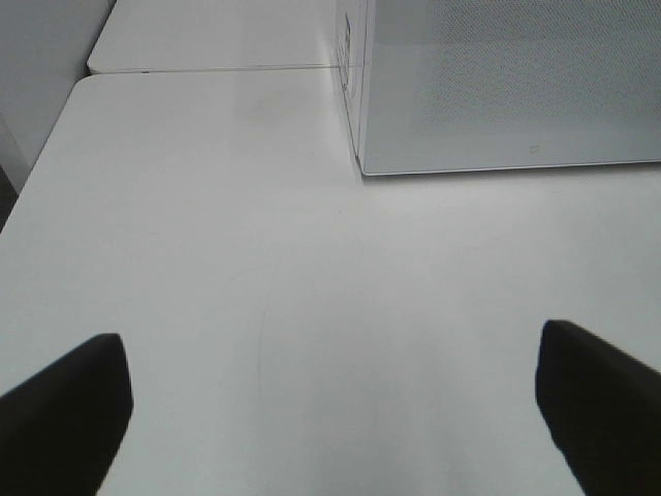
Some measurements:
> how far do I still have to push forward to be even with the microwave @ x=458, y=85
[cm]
37.9 cm
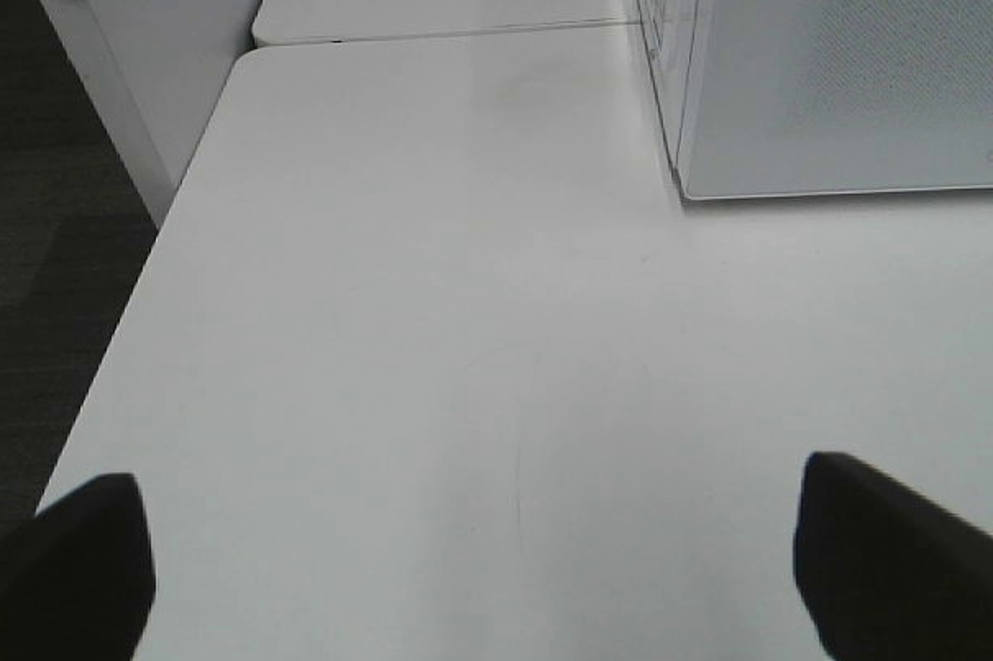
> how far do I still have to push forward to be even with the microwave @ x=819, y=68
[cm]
36.2 cm
